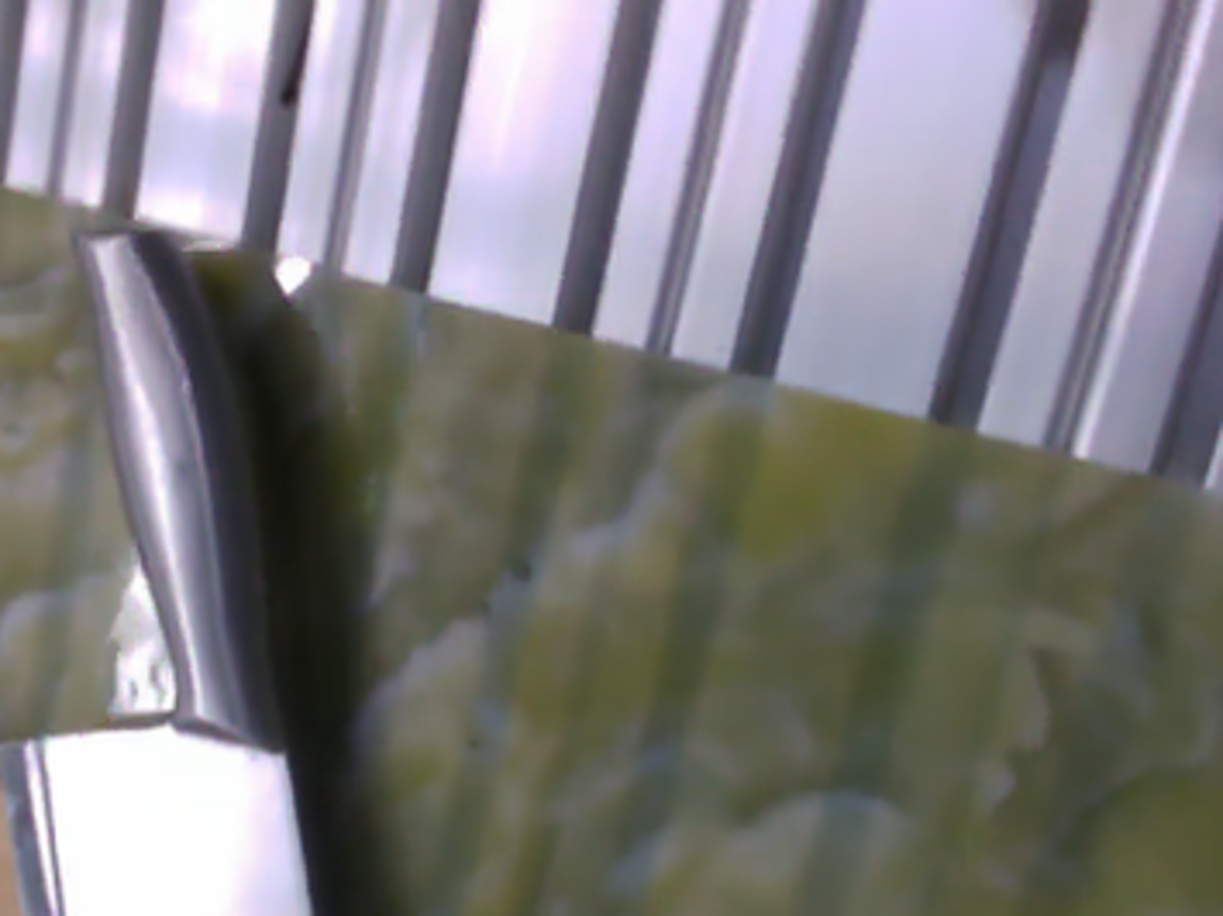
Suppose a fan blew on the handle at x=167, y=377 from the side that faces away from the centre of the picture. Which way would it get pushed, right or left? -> right
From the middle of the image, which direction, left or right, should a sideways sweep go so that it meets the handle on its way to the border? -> left
